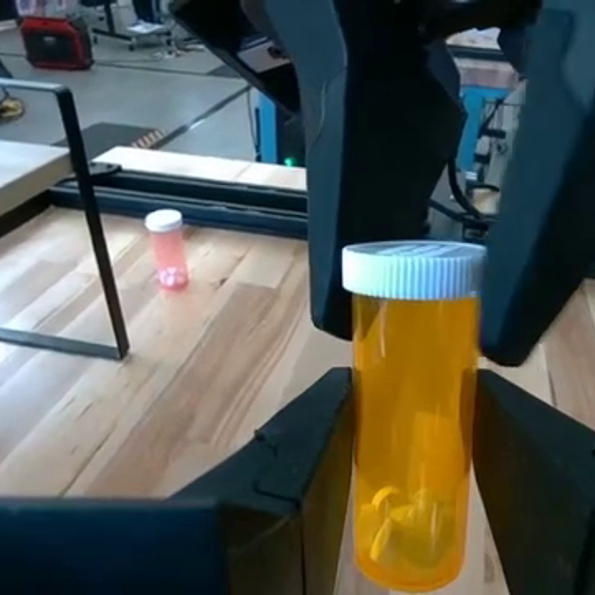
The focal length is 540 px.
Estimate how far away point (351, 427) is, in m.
0.092
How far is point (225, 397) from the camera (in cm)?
34.8
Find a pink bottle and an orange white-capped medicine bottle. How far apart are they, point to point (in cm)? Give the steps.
Pink bottle: at (162, 220), depth ≈ 42.0 cm
Orange white-capped medicine bottle: at (409, 280), depth ≈ 8.5 cm
Gap in the image plane ≈ 18.0 cm
Depth gap = 42.0 - 8.5 = 33.5 cm
Straight-line distance = √(gap in the image plane² + depth gap²) = √(18.0² + 33.5²) = 38.0 cm
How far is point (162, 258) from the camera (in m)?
0.432
